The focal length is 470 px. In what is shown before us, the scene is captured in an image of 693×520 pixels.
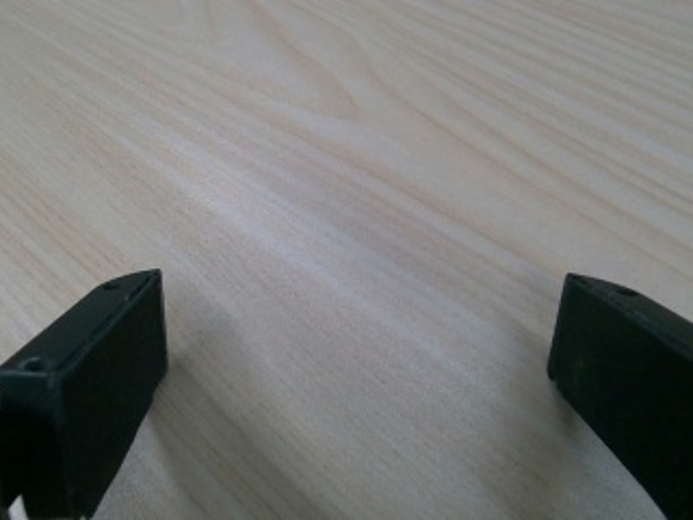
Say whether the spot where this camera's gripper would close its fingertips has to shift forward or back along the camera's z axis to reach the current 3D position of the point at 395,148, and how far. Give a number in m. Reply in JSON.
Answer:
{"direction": "forward", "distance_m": 0.018}

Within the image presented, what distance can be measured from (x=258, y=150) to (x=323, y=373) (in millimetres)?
64

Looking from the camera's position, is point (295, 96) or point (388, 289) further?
point (295, 96)

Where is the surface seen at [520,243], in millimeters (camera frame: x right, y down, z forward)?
(42, -4, 118)

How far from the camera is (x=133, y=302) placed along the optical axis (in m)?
0.07

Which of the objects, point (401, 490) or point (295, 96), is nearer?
point (401, 490)

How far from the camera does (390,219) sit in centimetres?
11.9

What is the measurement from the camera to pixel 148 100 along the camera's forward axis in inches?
5.29

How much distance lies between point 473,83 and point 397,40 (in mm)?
29

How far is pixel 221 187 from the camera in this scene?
121 millimetres

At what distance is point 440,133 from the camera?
135mm

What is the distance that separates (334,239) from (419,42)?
0.262 feet

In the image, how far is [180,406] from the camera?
0.09 m

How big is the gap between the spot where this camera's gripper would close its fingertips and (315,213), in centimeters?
2.1

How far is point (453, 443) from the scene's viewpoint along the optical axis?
0.09 m

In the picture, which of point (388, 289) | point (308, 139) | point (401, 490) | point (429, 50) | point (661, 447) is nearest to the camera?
point (661, 447)

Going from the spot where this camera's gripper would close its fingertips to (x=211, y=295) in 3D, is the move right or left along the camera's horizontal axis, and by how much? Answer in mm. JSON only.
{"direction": "left", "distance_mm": 31}

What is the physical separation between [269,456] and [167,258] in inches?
2.01

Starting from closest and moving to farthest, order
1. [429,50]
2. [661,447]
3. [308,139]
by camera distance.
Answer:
[661,447] → [308,139] → [429,50]

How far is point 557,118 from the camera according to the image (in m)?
0.14

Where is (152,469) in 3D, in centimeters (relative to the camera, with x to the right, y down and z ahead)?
(-3.7, 4.0, 8.8)

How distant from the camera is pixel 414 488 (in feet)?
0.29

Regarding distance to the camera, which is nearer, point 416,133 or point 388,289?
point 388,289

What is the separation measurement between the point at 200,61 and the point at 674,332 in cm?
13.8

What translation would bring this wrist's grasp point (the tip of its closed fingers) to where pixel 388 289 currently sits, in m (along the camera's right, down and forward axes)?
(0.009, 0.000, -0.003)

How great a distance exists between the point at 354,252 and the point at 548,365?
49mm

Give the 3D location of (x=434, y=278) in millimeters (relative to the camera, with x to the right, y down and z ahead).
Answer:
(20, 4, 112)
